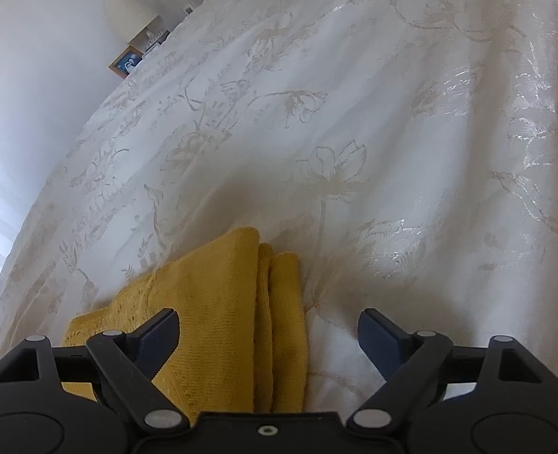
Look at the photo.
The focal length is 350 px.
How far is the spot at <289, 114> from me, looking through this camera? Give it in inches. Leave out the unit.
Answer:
10.4
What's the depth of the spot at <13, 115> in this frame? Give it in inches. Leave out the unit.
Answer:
44.1
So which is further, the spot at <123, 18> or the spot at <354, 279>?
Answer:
spot at <123, 18>
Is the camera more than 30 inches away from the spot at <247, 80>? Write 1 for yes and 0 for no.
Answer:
0
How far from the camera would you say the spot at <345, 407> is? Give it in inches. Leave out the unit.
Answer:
5.2
